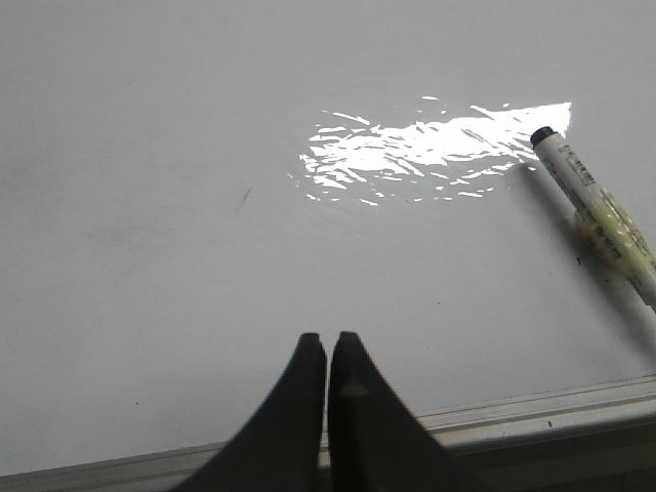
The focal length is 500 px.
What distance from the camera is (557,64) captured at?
0.323 m

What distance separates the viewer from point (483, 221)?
284 mm

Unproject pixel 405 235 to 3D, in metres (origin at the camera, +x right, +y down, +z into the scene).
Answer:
(0.042, 0.005, 0.280)

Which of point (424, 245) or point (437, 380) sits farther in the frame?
point (424, 245)

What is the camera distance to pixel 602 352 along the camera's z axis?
0.861 ft

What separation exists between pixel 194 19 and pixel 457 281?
0.762ft

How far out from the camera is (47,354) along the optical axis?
0.823 ft

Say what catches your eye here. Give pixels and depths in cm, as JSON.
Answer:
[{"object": "marker", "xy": [600, 220], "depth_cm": 26.0}]

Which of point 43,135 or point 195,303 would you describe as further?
point 43,135

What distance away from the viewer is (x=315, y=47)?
1.064 ft

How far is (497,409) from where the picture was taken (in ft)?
0.825

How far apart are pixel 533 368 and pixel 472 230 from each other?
0.078 m

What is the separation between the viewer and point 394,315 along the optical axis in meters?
0.264

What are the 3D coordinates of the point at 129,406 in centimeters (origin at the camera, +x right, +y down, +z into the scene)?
(-9.5, 8.6, 24.3)

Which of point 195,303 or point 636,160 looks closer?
point 195,303

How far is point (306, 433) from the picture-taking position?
0.074 meters

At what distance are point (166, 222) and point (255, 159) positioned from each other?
0.062 m

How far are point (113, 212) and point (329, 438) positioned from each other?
0.216 m
